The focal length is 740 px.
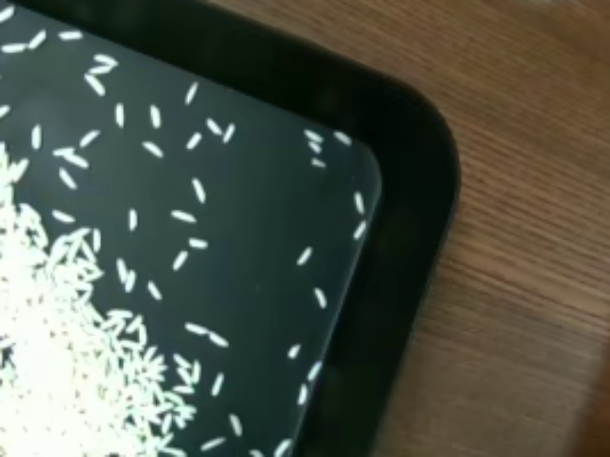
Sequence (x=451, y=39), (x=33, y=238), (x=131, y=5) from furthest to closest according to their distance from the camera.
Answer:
(x=451, y=39), (x=33, y=238), (x=131, y=5)

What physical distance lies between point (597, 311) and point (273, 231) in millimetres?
112

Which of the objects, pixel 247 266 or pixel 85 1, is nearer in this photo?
pixel 85 1

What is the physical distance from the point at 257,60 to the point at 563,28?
0.350 feet

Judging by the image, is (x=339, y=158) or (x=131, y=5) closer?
(x=131, y=5)

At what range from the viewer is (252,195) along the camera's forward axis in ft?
0.719

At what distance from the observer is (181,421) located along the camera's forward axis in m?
0.217

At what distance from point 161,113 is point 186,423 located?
89 millimetres

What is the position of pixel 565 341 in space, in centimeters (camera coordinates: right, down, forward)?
(8.6, 3.7, 23.8)

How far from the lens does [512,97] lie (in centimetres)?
23.4

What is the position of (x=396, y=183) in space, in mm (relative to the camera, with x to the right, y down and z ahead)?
(27, -13, 218)

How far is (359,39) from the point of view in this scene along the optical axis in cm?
22.6

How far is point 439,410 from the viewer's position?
23.2cm

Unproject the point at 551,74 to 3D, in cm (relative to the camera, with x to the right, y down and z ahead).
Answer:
(8.1, -5.0, 23.5)

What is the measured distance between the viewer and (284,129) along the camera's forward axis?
8.67 inches

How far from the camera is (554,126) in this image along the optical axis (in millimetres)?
236

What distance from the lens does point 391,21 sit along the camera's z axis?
227 millimetres

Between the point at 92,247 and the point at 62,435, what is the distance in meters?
0.052

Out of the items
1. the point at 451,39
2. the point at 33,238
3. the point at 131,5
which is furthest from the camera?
the point at 451,39

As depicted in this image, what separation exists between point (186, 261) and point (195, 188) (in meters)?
0.021

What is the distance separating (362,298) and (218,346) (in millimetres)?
44

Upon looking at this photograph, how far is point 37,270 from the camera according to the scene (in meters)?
0.210
